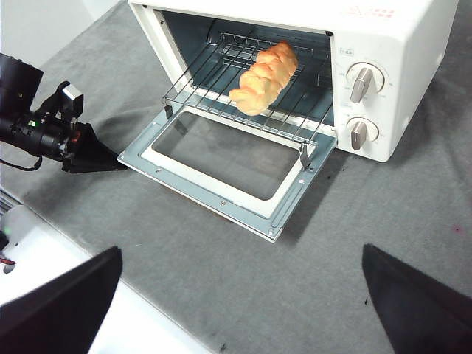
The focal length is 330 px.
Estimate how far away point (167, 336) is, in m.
0.384
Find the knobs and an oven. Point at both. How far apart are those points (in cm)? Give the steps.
Knobs: at (359, 80), depth ≈ 31.5 cm
Oven: at (398, 66), depth ≈ 29.8 cm
Difference across the image ≈ 3.0 cm
Depth difference = 31.5 - 29.8 = 1.7 cm
Distance = √(difference across the image² + depth difference²) = √(3.0² + 1.7²) = 3.4 cm
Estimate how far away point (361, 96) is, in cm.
32.8
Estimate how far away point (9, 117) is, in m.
0.437
